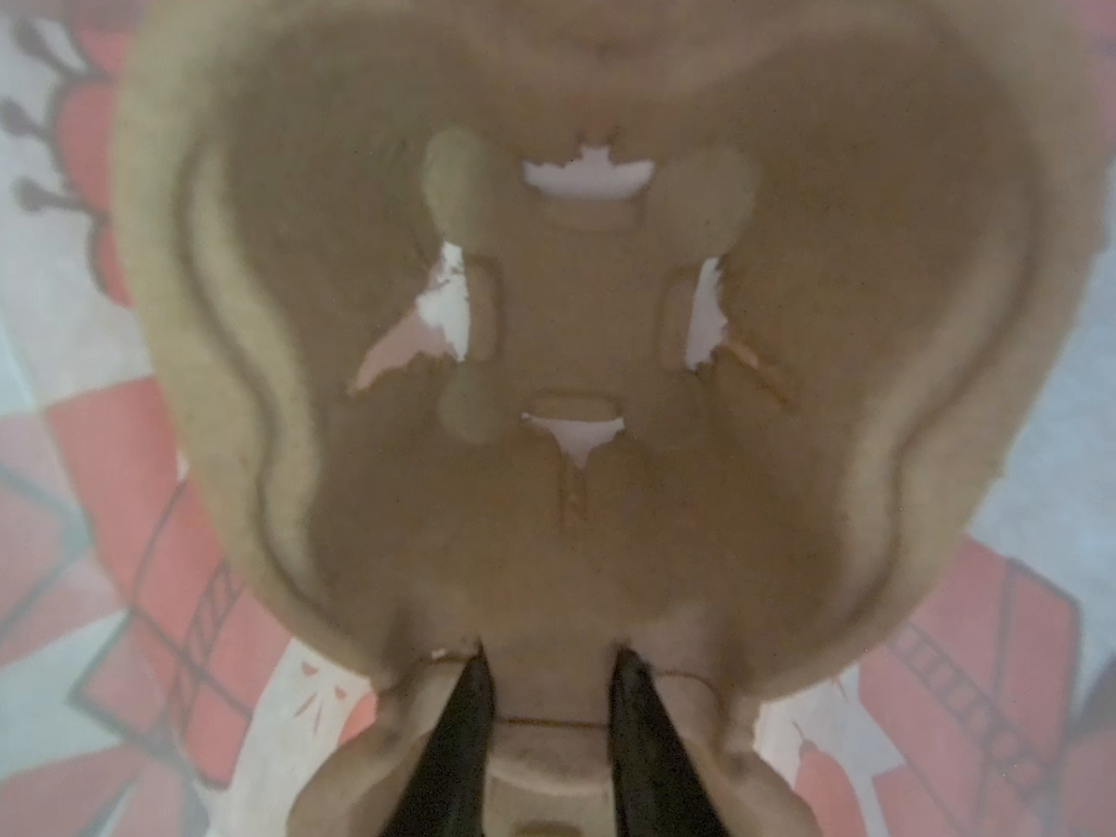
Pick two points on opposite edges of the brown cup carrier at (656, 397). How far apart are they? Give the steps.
Actual size ≈ 10.5 cm
Endpoints: (168, 397), (1032, 397)
Size in the image = 1032 − 168 = 864 px
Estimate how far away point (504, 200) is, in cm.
9.2
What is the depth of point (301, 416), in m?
0.072
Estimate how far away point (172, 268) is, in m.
0.058
